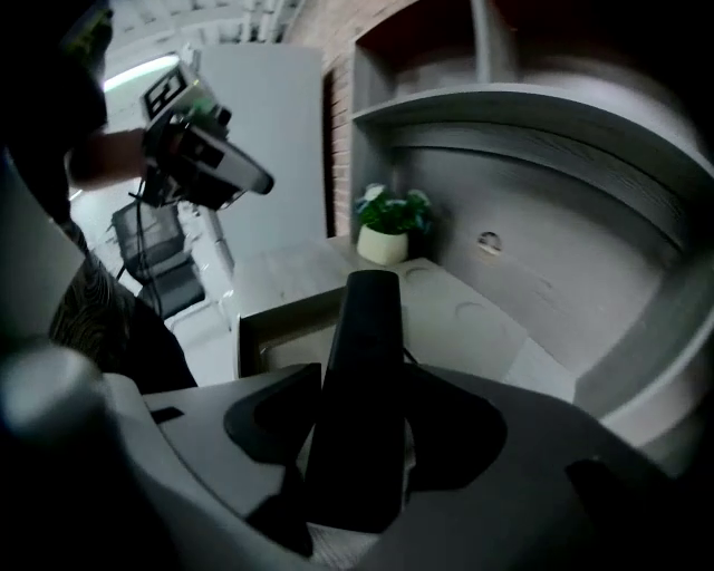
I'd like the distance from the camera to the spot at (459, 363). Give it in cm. 16.3 centimeters.
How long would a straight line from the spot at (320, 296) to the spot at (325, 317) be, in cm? 3.6 centimeters.
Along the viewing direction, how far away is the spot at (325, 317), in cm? 26.4 centimeters.
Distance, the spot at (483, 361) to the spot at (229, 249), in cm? 91.9 centimeters.
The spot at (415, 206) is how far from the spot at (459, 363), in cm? 31.5 centimeters.
